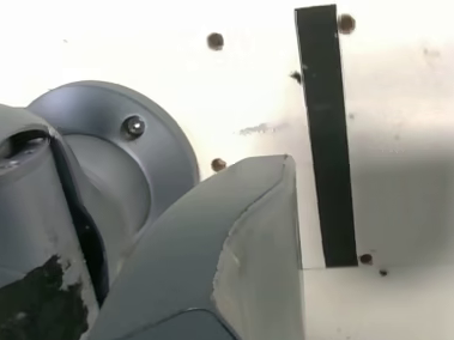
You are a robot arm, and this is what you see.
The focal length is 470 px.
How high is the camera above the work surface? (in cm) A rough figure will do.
24
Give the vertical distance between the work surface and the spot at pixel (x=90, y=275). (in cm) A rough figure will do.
9
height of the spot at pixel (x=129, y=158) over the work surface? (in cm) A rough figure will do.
2
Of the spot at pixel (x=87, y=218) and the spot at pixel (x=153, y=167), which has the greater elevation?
spot at pixel (x=87, y=218)
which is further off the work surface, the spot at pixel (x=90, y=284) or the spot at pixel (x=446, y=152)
spot at pixel (x=90, y=284)
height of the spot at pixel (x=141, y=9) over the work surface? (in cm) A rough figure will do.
0
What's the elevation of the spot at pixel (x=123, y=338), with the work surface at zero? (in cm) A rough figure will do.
19
